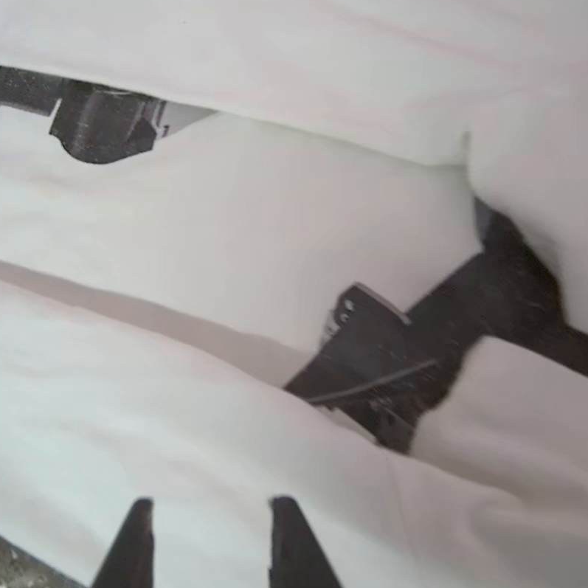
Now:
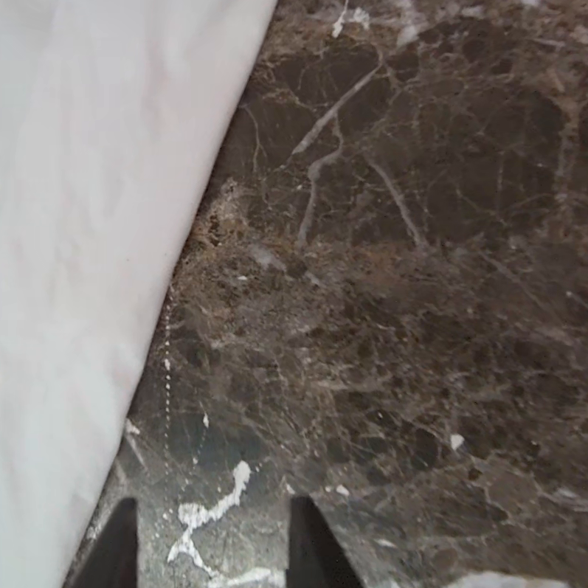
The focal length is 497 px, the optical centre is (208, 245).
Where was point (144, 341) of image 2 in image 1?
out of view
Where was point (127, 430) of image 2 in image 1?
out of view
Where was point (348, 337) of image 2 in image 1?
out of view
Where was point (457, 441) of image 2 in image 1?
out of view
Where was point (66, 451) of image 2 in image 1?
out of view
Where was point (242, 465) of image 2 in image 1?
out of view
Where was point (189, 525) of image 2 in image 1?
out of view
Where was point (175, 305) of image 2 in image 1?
out of view
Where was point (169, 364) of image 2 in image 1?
out of view
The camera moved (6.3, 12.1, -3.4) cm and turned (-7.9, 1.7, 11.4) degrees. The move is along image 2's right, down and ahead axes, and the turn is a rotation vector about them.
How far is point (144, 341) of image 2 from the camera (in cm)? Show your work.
Match in image 1: out of view, so can't triangulate
Depth ≈ 20.4 cm
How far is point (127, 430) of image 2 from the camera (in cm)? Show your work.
Match in image 1: out of view, so can't triangulate
Depth ≈ 20.3 cm
